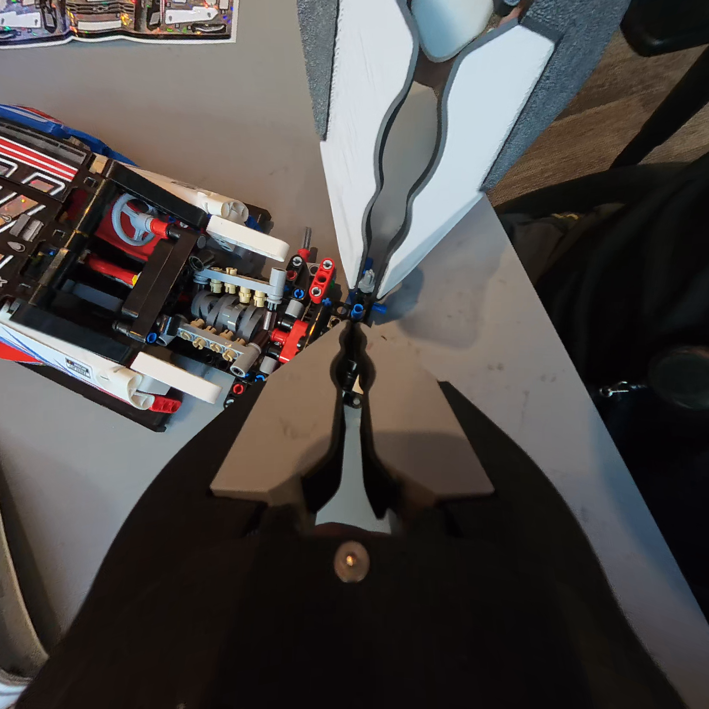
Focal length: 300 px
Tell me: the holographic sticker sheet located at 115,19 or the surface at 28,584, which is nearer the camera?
surface at 28,584
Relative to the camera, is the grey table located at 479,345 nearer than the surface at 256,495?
No.
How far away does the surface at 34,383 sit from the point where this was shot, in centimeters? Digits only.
17.5
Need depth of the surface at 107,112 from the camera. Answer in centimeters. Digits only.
20.9
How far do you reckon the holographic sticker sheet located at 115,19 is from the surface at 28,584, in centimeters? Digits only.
37.2
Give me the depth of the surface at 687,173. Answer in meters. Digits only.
0.193
